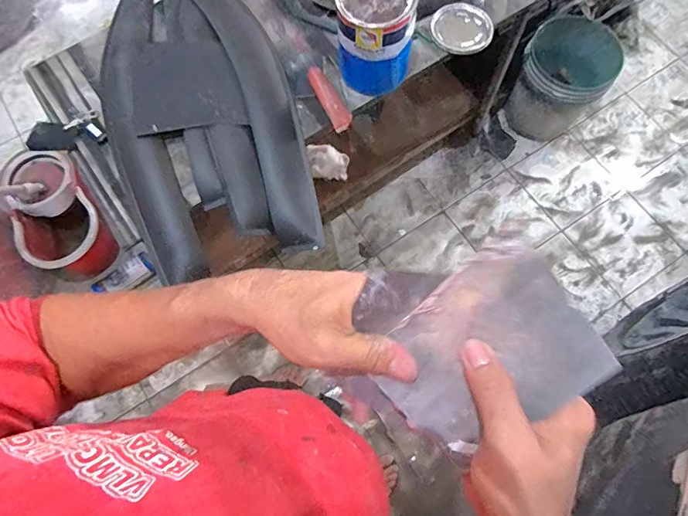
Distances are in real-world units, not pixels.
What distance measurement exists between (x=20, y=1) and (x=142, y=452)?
2.567 metres

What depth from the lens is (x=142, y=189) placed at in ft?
3.386

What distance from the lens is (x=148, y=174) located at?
1.037m

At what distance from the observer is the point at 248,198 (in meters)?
0.998

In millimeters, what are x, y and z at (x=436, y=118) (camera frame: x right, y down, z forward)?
(358, -541, 1689)

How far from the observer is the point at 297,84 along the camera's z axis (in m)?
1.095

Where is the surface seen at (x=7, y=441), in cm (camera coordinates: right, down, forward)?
(-19.0, 10.4, 24.6)

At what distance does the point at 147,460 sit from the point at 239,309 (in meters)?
0.108

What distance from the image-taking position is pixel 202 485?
271mm

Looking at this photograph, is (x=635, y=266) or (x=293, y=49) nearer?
(x=293, y=49)

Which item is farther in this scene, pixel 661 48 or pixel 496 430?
pixel 661 48

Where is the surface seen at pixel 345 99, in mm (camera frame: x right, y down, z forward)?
(3, -393, 1078)

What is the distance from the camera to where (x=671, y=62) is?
2.143 metres

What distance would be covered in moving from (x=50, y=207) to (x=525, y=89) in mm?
1842

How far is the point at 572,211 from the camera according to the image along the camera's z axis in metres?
1.754

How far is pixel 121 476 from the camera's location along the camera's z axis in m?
0.243

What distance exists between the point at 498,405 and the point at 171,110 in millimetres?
1021

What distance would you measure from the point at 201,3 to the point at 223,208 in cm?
58.9

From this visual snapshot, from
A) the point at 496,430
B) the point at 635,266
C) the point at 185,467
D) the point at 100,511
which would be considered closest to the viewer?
the point at 100,511

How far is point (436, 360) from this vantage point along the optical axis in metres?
0.289

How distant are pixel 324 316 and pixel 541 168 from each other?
181.3 centimetres

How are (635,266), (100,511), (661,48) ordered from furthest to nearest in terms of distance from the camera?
(661,48) > (635,266) > (100,511)

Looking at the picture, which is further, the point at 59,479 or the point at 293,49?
the point at 293,49
